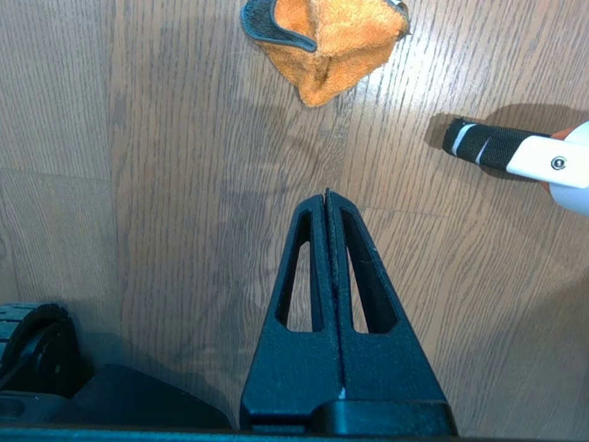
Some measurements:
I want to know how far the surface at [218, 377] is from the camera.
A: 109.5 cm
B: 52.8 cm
B
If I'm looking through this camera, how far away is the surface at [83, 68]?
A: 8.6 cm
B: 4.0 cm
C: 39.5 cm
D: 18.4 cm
C
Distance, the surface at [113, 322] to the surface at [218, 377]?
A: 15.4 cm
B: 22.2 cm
A
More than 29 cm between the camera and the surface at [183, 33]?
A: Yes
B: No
A
